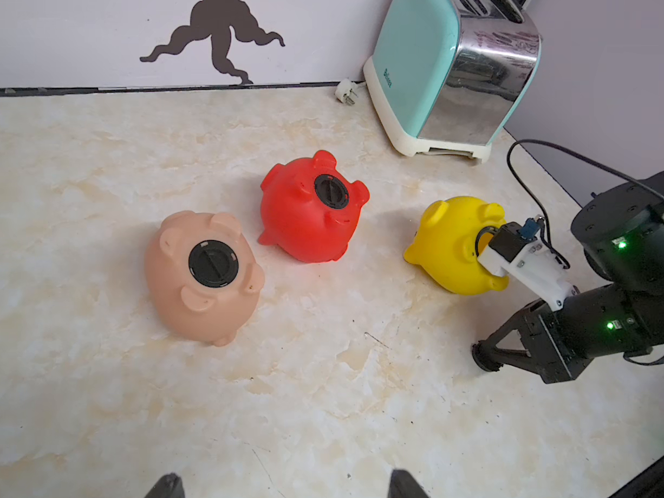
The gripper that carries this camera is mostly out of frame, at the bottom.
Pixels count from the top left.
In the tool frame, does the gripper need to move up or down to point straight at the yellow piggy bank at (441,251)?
The gripper should go down.
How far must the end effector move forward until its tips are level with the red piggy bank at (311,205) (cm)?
32 cm.
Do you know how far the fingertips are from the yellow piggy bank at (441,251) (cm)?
My estimate: 41 cm.
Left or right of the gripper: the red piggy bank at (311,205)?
From what I can see, right.
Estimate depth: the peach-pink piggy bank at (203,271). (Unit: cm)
Roughly 31 cm from the viewpoint.
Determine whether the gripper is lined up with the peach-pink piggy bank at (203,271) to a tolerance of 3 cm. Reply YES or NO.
NO
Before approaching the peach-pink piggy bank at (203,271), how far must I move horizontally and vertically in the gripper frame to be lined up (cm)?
It's 7 cm left and 4 cm down.
